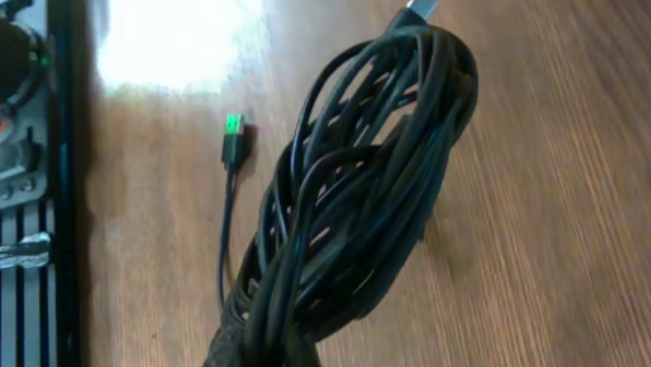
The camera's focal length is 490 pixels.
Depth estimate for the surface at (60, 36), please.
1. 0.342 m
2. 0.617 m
1
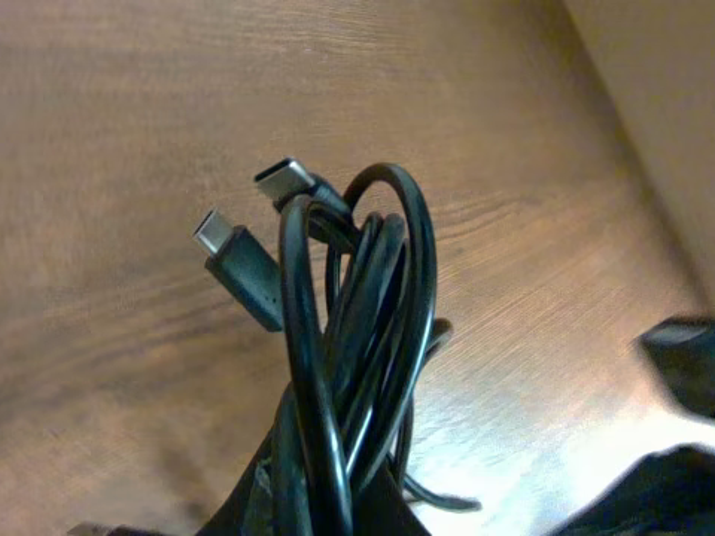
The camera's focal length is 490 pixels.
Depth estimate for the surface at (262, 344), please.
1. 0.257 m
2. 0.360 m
1
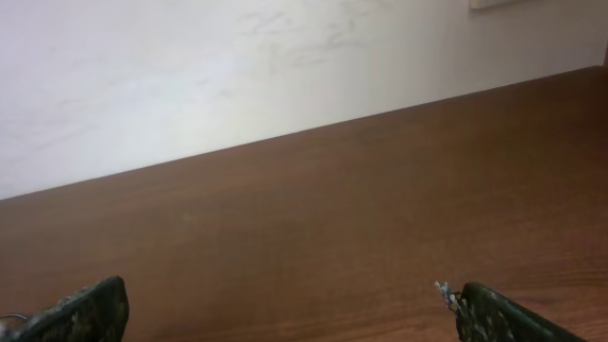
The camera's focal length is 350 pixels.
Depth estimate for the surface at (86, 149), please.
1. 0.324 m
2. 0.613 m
2
